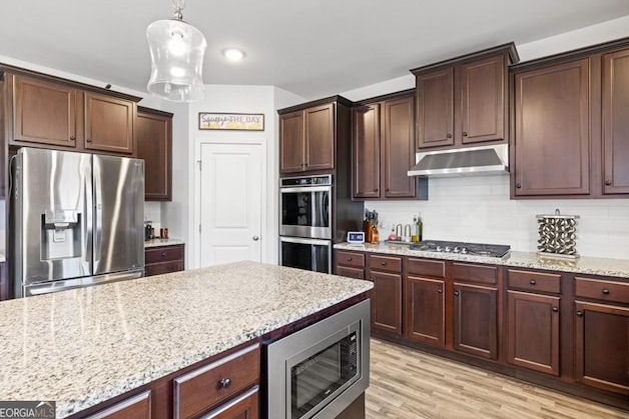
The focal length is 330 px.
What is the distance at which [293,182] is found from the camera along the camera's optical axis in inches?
149

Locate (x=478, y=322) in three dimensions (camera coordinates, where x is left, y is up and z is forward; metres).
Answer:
(-1.30, -0.90, 2.67)

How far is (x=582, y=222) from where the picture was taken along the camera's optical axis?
8.91 feet

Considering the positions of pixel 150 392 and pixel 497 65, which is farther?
pixel 497 65

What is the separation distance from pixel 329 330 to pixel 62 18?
2913mm

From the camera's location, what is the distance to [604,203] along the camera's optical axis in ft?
8.65

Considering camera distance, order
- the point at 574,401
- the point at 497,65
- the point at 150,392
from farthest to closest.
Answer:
the point at 497,65 > the point at 574,401 > the point at 150,392

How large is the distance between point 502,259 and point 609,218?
91cm

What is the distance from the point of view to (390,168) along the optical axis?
11.4 feet

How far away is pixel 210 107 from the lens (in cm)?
387

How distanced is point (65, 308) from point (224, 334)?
0.74 meters

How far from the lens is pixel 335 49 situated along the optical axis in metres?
3.01

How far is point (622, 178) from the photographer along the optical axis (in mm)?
2343

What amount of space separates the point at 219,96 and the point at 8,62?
75.7 inches

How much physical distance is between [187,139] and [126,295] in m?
2.72

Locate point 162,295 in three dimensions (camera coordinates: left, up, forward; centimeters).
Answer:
(68, -38, 149)

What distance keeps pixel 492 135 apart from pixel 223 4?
2.29m

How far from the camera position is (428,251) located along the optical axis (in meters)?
2.93

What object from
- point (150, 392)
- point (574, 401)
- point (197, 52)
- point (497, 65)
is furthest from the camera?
point (497, 65)

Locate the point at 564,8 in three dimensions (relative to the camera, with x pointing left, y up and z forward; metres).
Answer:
(-1.77, 1.43, 2.38)

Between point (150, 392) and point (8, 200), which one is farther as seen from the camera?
point (8, 200)

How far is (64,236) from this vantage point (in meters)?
2.78

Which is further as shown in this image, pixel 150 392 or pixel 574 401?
pixel 574 401
